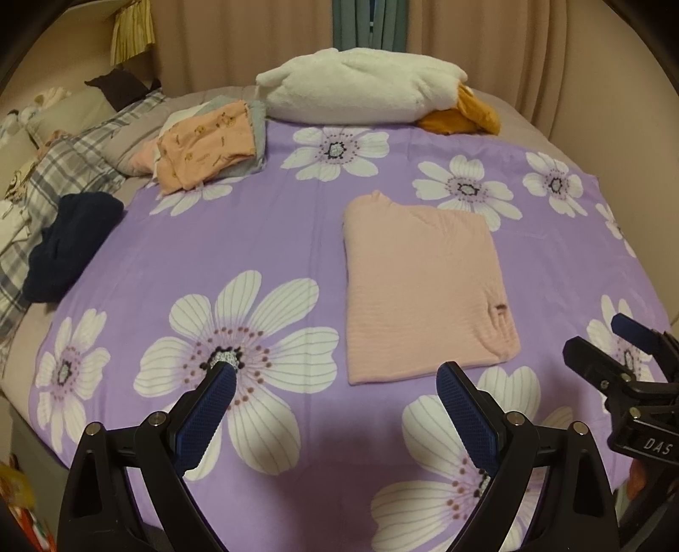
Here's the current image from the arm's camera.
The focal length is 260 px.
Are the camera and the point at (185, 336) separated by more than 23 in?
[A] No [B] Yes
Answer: A
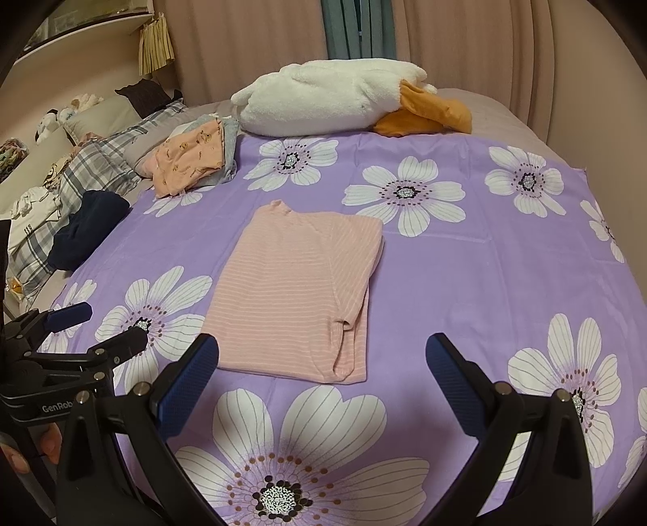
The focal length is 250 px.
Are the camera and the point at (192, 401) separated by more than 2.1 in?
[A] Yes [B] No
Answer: A
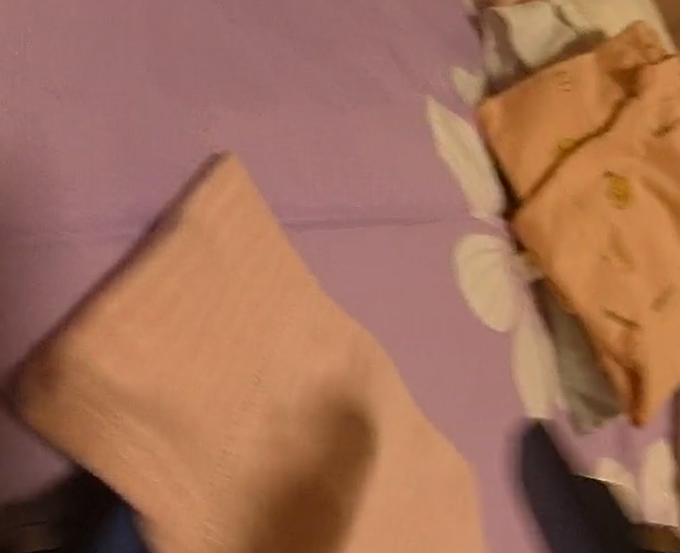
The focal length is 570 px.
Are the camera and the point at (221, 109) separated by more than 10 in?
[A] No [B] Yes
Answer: A
